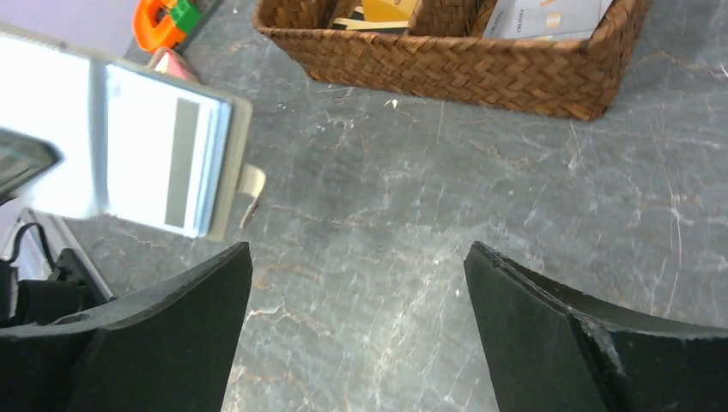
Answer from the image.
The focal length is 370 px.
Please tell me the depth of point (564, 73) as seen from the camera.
About 19 cm
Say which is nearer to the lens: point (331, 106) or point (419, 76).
Point (419, 76)
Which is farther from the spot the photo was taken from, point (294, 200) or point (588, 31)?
Point (294, 200)
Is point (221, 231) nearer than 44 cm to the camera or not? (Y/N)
Y
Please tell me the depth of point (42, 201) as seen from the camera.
About 23 cm
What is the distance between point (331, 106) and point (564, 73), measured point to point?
About 20 cm
